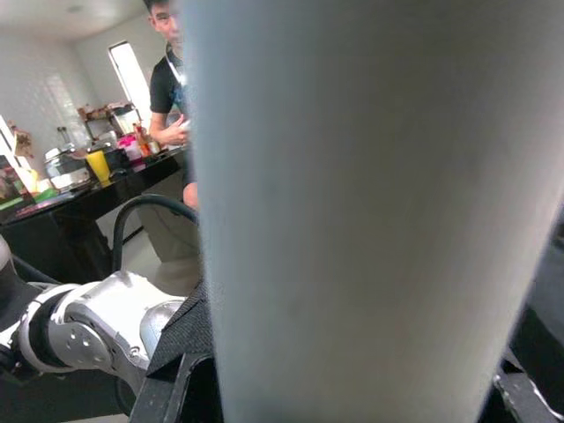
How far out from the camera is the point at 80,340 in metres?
0.24

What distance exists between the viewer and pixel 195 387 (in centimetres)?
6.2

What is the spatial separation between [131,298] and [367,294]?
23.8 cm

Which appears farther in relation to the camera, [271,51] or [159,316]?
[159,316]

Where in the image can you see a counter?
(89,198)

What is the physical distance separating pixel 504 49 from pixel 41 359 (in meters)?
0.33

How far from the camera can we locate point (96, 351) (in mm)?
240

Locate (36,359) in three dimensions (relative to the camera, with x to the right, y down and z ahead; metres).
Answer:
(-0.183, 0.112, 0.262)

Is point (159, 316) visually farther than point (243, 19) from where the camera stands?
Yes

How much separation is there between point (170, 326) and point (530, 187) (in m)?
0.07

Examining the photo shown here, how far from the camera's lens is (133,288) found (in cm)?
25.9

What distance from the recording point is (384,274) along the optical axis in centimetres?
4.8

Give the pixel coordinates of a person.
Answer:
(172, 115)

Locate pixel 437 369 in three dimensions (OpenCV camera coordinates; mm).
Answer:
(24, 25, 54)

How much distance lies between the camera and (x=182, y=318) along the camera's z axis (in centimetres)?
7.5

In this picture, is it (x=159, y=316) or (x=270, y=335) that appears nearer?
(x=270, y=335)

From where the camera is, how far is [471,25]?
0.130 ft

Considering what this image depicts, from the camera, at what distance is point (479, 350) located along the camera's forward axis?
5.5 centimetres
